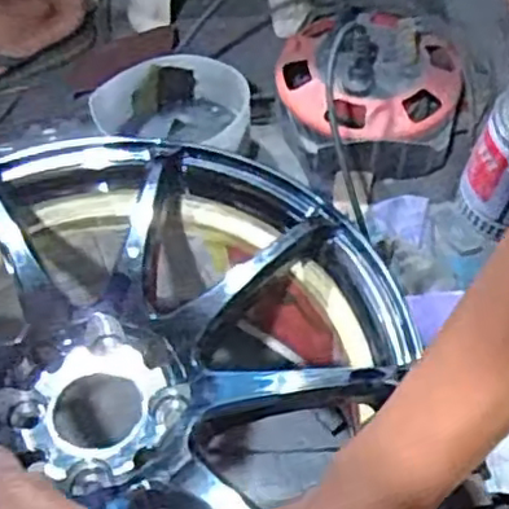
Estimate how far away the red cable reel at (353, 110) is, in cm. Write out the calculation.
Opposite edges: (275, 77), (463, 78)
Real span ≈ 21.7 cm
Span in the image = √((463 − 275)² + (78 − 77)²) = 188 px
Focal length ≈ 790 px
Depth = focal length × real span ÷ span in the image = 790 × 21.7 ÷ 188 = 91.2 cm
